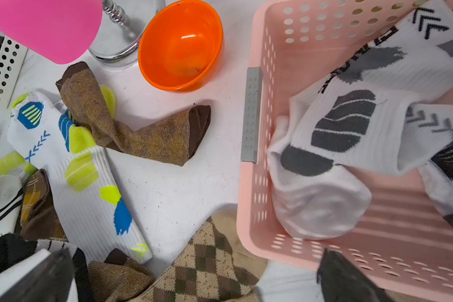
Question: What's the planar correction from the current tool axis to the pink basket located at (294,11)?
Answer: Right 9.4 cm, up 6.7 cm

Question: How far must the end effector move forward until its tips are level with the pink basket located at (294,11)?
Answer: 19.9 cm

